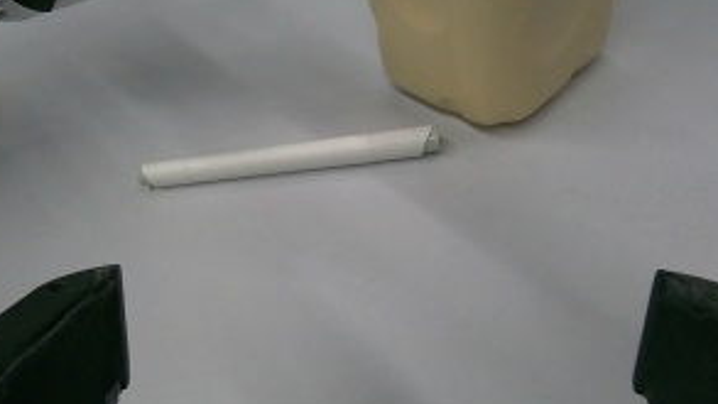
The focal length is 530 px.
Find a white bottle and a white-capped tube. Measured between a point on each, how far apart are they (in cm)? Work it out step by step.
White bottle: at (493, 15), depth ≈ 18.0 cm
White-capped tube: at (408, 143), depth ≈ 22.6 cm
Gap in the image plane ≈ 4.2 cm
Depth gap = 22.6 − 18.0 = 4.6 cm
Distance = √(gap in the image plane² + depth gap²) = √(4.2² + 4.6²) = 6.2 cm
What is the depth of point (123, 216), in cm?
26.2
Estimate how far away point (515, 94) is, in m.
0.209
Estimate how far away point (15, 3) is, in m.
0.226
